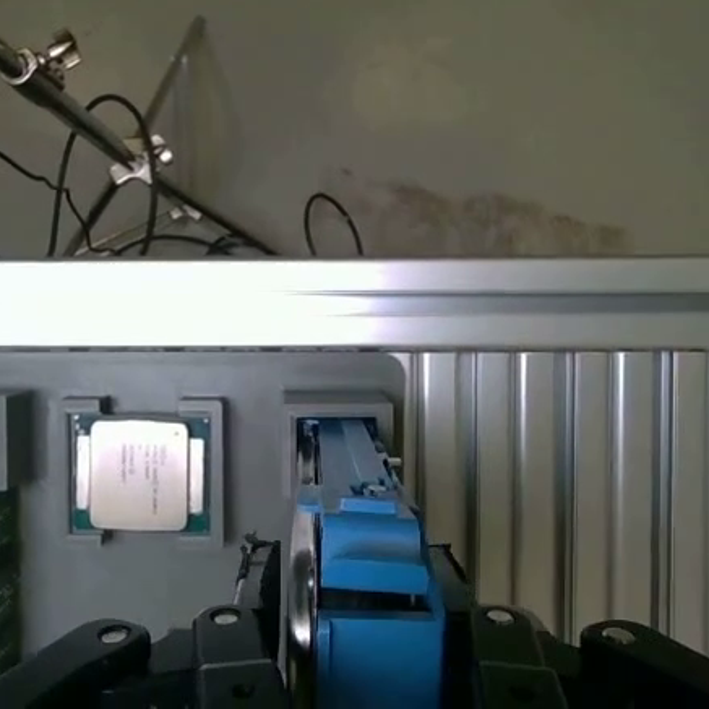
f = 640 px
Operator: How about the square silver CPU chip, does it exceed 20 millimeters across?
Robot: Yes.
